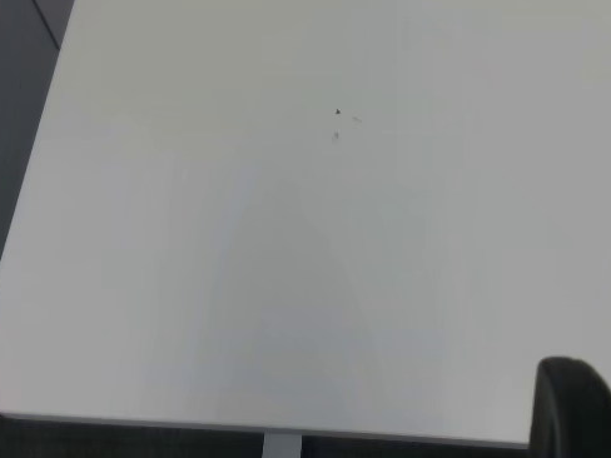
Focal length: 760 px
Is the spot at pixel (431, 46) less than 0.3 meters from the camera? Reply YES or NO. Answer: NO
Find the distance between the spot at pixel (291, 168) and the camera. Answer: About 0.542 meters
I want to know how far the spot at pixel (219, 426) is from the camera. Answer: About 0.468 meters
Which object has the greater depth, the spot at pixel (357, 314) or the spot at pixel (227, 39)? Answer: The spot at pixel (227, 39)
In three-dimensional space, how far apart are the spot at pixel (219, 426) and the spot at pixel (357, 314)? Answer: About 0.108 meters
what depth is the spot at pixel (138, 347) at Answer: About 0.489 meters
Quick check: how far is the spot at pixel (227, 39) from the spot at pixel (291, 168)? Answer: About 0.128 meters
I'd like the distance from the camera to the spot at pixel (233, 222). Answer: About 0.525 meters
